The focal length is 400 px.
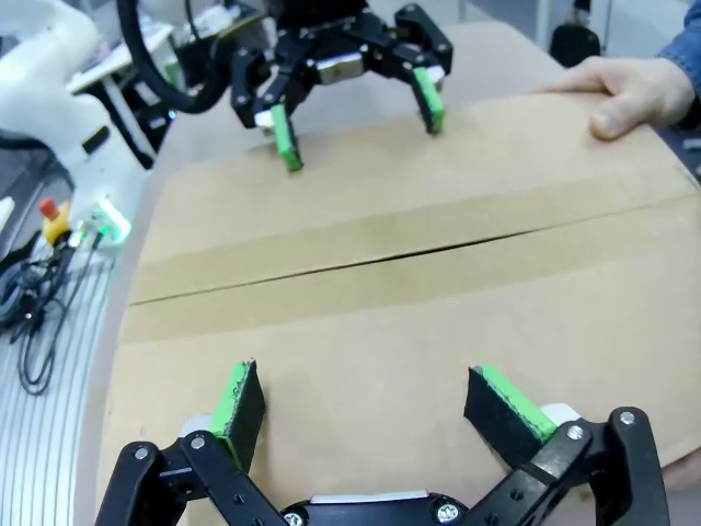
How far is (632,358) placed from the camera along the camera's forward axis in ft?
0.399

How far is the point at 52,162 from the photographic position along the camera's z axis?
2623 millimetres

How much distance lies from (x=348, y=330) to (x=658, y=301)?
5.20 inches

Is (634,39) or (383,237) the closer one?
(383,237)

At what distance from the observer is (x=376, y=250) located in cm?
18.9

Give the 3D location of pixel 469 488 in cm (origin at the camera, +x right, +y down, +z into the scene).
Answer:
(3.7, 6.9, 11.0)

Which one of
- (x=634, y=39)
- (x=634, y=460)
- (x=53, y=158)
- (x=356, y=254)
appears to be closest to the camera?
(x=634, y=460)

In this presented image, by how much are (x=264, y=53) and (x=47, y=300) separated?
595 millimetres

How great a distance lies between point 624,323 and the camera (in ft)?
0.428

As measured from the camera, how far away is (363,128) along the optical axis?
259 mm

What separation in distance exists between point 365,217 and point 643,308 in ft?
0.458

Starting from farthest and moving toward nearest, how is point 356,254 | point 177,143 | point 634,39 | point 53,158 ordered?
point 53,158 > point 634,39 > point 177,143 > point 356,254

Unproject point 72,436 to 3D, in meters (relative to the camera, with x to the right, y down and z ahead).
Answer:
(-0.377, 0.224, 0.415)

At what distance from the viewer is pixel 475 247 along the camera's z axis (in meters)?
0.172

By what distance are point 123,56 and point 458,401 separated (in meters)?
1.832

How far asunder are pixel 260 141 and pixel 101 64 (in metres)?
1.558

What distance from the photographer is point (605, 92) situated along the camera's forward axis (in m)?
0.242

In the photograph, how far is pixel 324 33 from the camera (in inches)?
9.55

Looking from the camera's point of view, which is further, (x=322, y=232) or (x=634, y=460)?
(x=322, y=232)

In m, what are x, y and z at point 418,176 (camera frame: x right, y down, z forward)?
(0.038, -0.053, 0.218)

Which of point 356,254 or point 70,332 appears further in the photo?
point 70,332

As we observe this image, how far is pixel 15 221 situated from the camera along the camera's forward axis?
2.213 m

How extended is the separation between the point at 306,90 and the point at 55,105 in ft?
1.383
